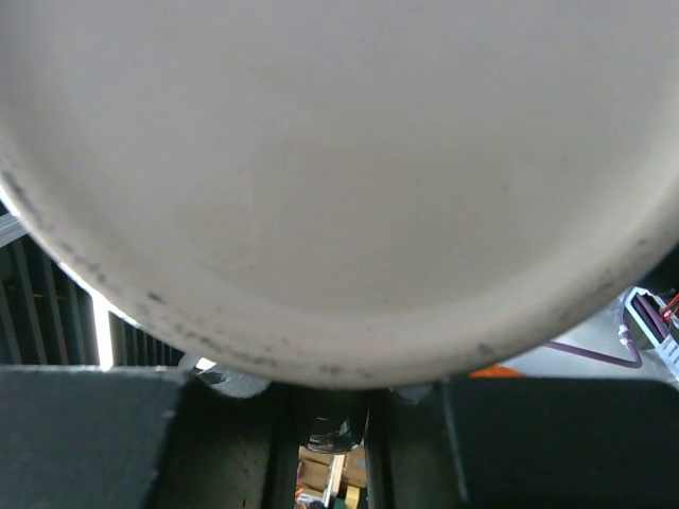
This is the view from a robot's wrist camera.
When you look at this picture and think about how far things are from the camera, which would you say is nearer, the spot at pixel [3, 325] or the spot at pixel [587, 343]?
The spot at pixel [587, 343].
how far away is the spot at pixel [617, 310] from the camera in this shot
0.53 meters.
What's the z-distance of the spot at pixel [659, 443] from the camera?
0.03 meters.
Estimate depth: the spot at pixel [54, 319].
2.84 meters.
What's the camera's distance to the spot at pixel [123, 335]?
3.19 meters.
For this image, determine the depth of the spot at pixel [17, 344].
2.84 meters.
